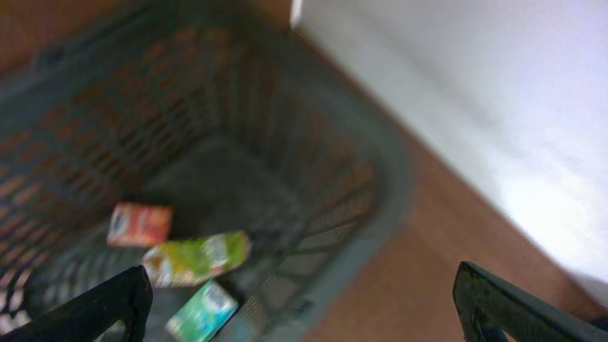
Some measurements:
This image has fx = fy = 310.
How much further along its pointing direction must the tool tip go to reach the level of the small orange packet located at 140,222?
approx. 276 mm
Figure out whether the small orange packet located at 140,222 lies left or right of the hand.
left
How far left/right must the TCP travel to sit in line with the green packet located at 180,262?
left 163 mm
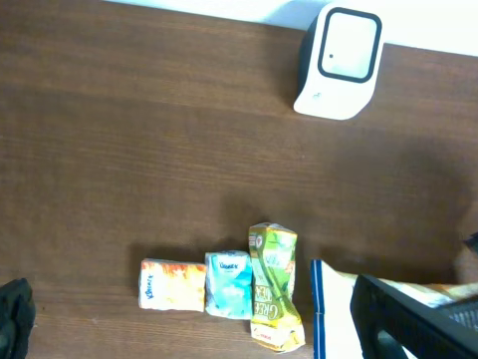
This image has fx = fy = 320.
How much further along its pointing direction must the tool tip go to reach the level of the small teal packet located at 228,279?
approx. 210 mm
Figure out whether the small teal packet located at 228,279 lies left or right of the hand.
right
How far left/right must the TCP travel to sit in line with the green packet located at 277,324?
right 88 mm
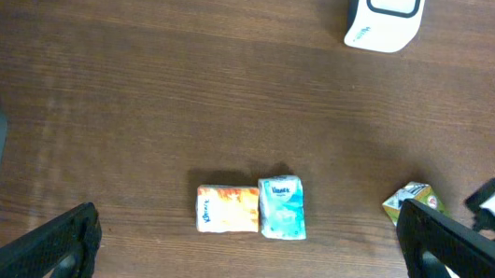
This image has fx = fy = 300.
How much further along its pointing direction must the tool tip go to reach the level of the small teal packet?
approx. 221 mm
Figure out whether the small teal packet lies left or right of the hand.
right
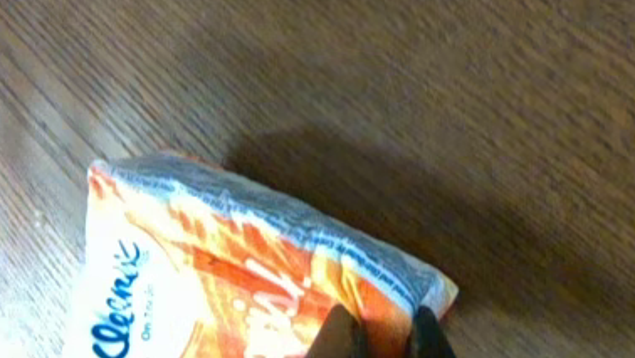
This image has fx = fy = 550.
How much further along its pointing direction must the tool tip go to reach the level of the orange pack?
approx. 13 mm
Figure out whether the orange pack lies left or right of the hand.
left
